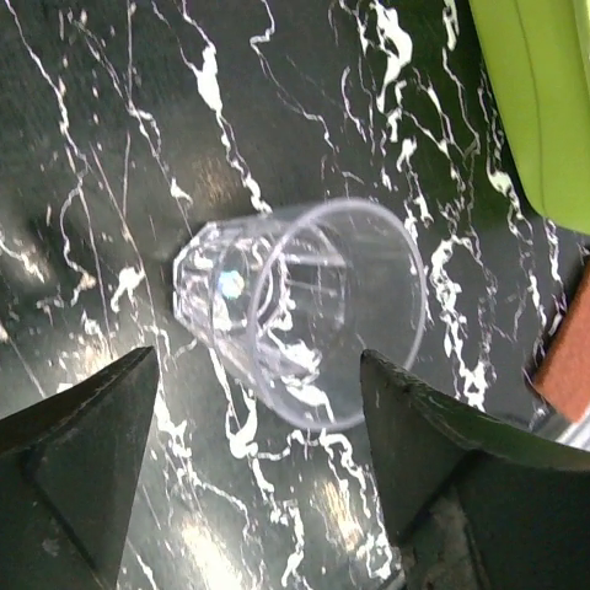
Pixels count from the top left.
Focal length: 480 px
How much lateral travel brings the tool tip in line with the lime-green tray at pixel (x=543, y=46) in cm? right 15.9
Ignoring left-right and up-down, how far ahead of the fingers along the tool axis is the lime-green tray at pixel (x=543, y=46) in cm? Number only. 20.1
